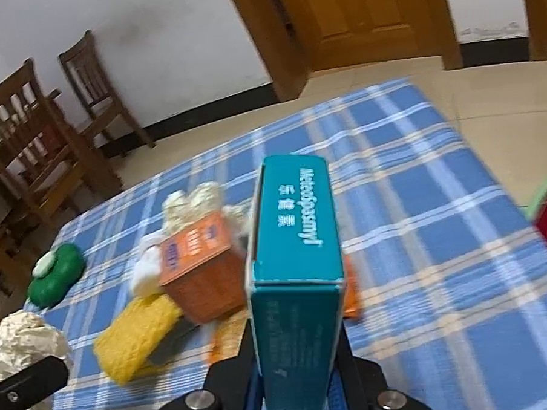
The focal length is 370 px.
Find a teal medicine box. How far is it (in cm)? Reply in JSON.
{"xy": [294, 294], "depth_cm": 7.1}
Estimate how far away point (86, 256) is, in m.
0.427
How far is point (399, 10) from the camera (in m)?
1.591
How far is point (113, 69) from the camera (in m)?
1.991
